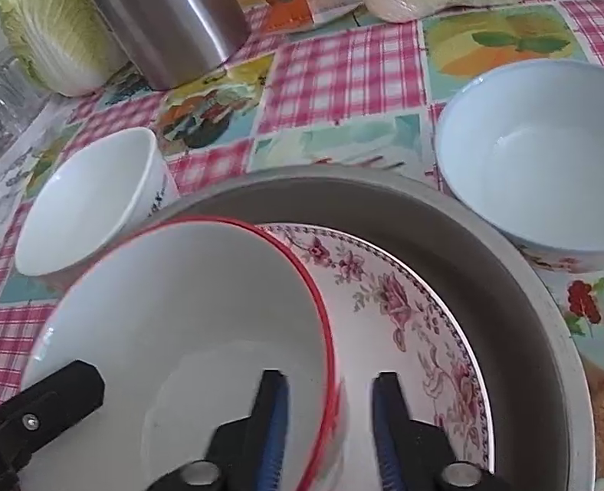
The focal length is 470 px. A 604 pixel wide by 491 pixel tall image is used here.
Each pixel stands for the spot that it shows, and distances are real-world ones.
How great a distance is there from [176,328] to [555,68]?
0.21m

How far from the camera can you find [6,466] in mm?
91

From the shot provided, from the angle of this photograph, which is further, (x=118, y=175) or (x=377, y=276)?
(x=118, y=175)

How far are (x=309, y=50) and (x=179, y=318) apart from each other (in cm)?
28.7

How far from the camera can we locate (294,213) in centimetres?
19.7

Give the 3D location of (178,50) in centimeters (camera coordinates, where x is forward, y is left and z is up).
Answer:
(41.2, 11.8, 18.6)

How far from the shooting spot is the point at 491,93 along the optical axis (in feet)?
0.67

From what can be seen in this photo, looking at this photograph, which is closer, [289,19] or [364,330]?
[364,330]

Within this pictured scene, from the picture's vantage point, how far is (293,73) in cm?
36.3

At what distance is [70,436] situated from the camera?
0.464ft

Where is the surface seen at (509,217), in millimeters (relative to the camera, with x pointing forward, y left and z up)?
(187, -88, 13)

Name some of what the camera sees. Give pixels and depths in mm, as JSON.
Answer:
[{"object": "red-rimmed bowl", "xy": [193, 326], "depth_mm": 170}, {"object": "plate", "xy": [392, 303], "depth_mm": 162}]

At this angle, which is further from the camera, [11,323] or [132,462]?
[11,323]

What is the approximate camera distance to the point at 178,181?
13.34 inches

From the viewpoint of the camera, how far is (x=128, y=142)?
28.9cm

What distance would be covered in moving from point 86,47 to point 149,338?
42.9 centimetres

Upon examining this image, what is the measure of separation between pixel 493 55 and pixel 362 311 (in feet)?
0.73

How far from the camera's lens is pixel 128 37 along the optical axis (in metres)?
0.40
